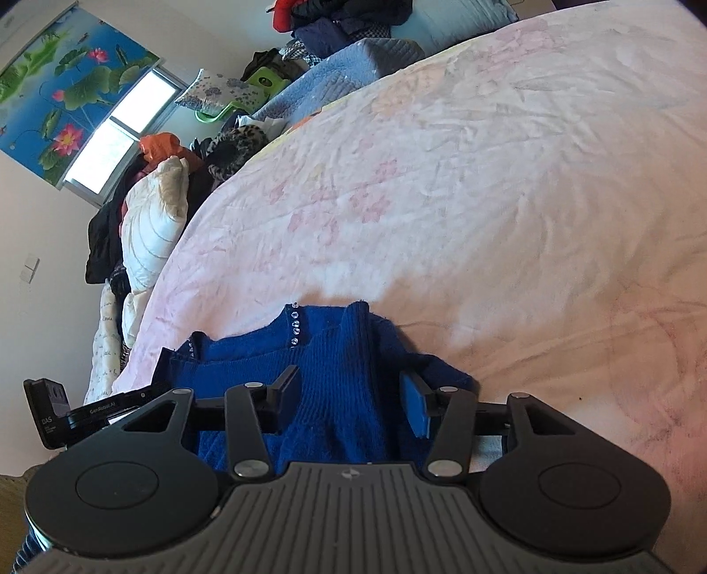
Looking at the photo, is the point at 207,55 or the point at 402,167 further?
the point at 207,55

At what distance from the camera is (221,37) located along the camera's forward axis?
75.84 inches

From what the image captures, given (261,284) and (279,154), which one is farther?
(279,154)

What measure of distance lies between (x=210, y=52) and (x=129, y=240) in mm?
2286

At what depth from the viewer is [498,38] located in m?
0.230

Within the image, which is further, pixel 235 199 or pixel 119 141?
pixel 119 141

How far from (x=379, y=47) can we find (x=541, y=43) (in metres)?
0.440

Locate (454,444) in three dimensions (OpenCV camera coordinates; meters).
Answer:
(0.023, 0.033, 0.066)

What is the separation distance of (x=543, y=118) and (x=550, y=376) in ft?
0.532

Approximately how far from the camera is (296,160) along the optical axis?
0.395 meters

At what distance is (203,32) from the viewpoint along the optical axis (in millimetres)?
1863

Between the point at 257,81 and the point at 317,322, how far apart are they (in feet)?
7.735

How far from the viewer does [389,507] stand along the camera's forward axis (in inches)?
1.90

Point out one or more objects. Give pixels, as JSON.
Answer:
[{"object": "window", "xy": [119, 132]}]

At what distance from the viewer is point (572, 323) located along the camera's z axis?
0.116 m

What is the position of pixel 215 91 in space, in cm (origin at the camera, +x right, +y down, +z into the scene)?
(-87.9, -133.6, 171.7)

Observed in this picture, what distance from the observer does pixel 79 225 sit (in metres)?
1.556

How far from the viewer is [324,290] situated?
24.2 centimetres
